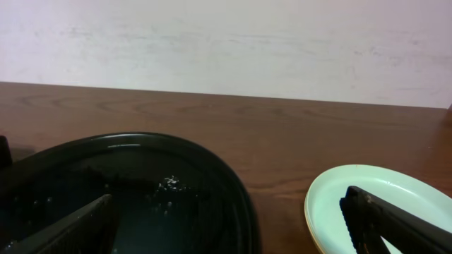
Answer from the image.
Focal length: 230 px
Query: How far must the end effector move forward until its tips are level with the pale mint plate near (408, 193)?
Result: 171 millimeters
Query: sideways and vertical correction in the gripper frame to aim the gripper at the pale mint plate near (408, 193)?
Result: Right 249 millimeters, then down 139 millimeters
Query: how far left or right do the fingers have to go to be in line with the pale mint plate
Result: Right 249 millimeters
